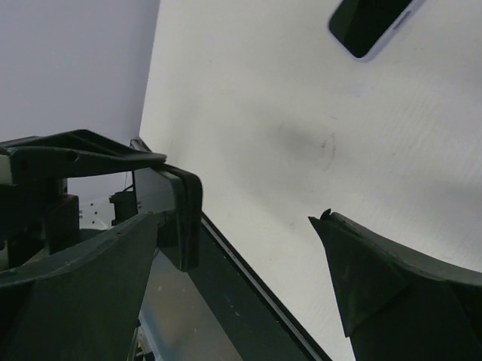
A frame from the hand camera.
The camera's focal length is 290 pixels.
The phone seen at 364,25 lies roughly 10.8 in from the fingertips.
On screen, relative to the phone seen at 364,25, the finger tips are lower.
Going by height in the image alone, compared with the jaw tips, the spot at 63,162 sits higher.
